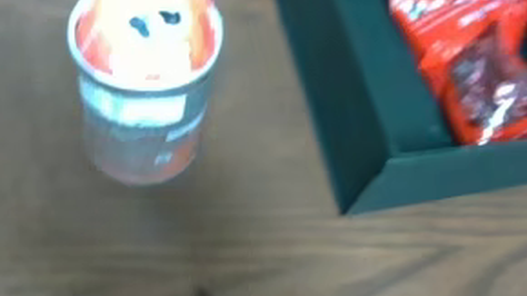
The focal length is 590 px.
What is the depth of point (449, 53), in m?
0.420
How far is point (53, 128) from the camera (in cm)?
34.6
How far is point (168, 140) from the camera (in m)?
0.310
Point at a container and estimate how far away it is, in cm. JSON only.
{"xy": [146, 26], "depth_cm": 27.8}
